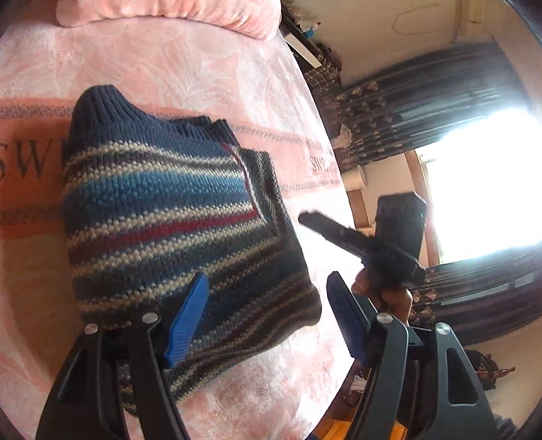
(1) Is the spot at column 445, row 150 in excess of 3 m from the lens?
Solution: no
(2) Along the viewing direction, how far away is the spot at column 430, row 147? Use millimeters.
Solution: about 1858 mm
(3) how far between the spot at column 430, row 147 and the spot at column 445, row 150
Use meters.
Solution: about 0.197 m
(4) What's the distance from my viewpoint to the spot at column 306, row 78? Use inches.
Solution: about 70.2 in
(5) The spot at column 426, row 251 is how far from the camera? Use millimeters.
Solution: about 1929 mm
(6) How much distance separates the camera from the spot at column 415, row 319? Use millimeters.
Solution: about 1904 mm
